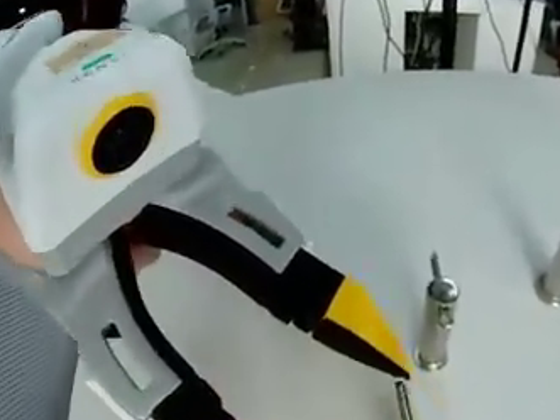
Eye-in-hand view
Q: From this vantage point, how far off is pixel <481, 22> (centimetres)?
A: Roughly 155.3 cm
Q: From this vantage point, how far off is pixel <393, 288> (centimetres)?
A: Roughly 20.6 cm
Q: From this vantage point, how far off is pixel <557, 114> (centimetres)?
A: Roughly 34.4 cm
Q: From this vantage point, how far off is pixel <310, 48> (centimetres)?
A: Roughly 343.8 cm
Q: From this vantage point, how far off is pixel <256, 331> (centimetres)?
A: Roughly 20.8 cm
Q: From this vantage point, how far off is pixel <472, 56> (centimetres)?
A: Roughly 170.3 cm
Q: what is distance of pixel <516, 195> to the camera
Measure in centimetres.
A: Roughly 24.4 cm
Q: What's the straight distance from pixel <310, 48> over to pixel <481, 22> (centimetres)?
A: Roughly 211.1 cm
